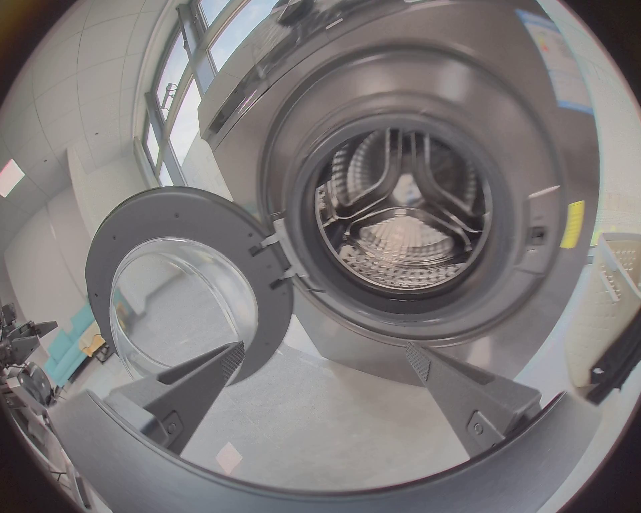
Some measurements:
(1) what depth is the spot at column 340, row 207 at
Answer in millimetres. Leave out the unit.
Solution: 574
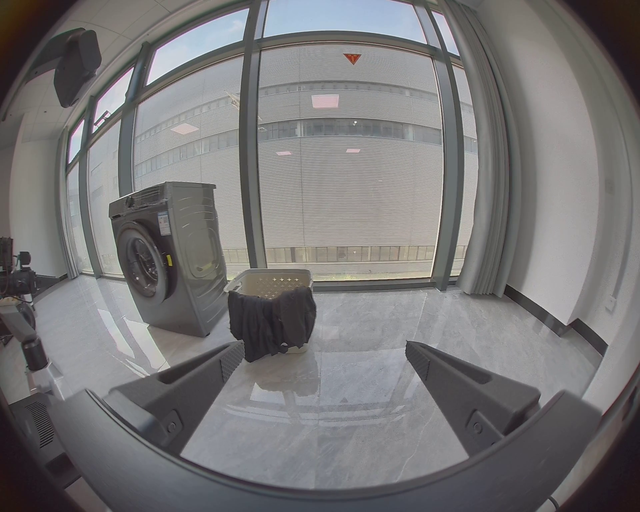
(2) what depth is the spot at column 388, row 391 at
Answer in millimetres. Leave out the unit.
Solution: 543
